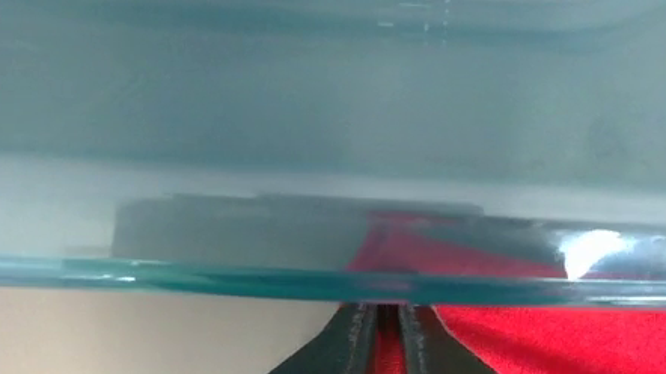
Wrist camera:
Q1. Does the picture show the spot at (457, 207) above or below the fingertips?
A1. above

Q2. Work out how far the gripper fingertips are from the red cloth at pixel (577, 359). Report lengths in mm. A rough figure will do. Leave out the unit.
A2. 54

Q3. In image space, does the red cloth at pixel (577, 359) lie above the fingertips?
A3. no

